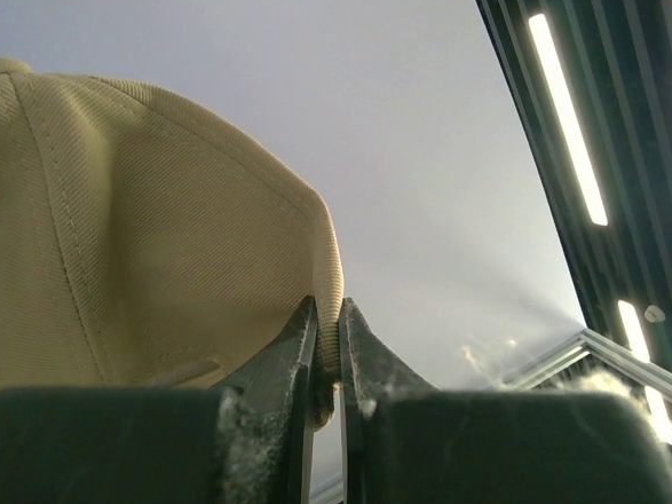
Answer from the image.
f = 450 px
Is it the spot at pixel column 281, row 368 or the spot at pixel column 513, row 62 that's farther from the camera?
spot at pixel column 513, row 62
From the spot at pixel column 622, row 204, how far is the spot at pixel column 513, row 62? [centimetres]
102
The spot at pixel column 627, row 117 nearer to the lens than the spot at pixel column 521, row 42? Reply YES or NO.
YES.
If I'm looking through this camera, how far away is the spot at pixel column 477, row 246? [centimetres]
79
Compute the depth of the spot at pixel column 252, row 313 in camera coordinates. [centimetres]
17
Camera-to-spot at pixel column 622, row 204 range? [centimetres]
240
